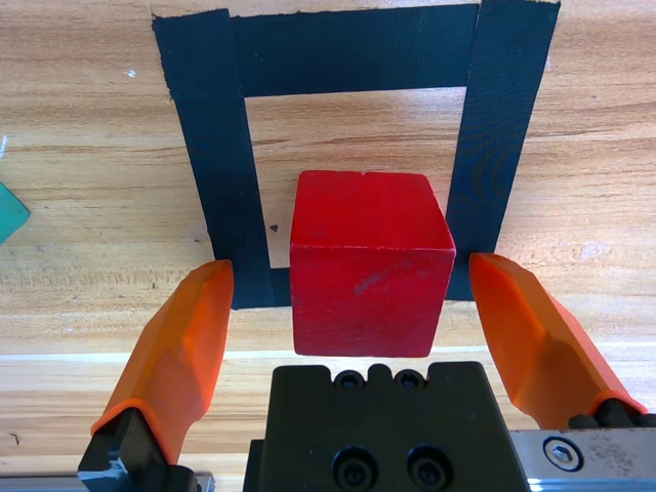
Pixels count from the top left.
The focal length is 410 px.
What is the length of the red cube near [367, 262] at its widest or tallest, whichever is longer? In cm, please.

5.5 cm.

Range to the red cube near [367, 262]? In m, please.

0.095 m.

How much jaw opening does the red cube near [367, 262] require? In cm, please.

3.8 cm.

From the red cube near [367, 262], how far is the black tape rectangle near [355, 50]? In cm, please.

5.7 cm.

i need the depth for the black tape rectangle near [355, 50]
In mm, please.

106 mm.

